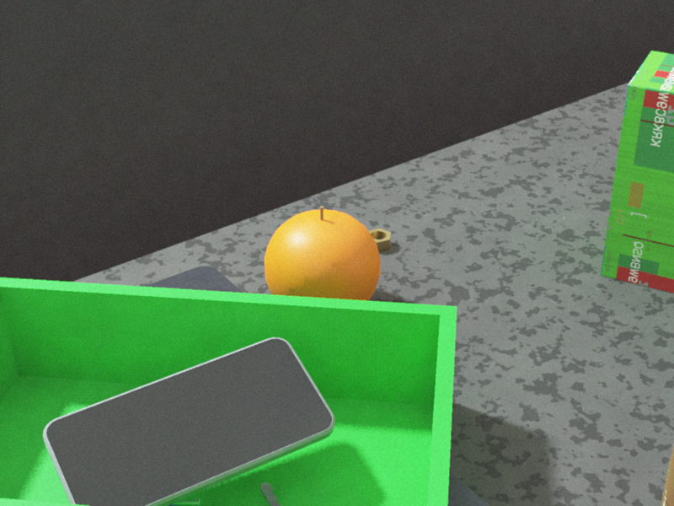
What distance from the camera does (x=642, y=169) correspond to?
0.783 meters

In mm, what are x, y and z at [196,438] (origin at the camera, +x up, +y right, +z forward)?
(-104, -79, 614)

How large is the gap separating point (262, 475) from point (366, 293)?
16.6cm

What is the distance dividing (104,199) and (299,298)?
1.720ft

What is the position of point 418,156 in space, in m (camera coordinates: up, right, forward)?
(0.125, 0.105, 1.412)

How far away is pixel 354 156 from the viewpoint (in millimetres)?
1343

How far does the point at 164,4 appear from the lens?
1.094 metres

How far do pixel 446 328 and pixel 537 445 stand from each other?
0.320ft

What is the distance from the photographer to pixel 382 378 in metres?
0.700

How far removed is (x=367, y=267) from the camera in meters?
0.758

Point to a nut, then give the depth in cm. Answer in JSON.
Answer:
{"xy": [382, 239], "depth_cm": 88.3}

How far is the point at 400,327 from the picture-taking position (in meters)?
0.677

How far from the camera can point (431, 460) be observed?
0.560 meters

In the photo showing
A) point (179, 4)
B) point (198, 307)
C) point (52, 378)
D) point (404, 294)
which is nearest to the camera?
point (198, 307)

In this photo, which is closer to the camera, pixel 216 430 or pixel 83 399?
pixel 216 430

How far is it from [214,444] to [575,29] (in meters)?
1.049

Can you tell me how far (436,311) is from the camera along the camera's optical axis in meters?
0.671

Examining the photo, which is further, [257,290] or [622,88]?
[622,88]
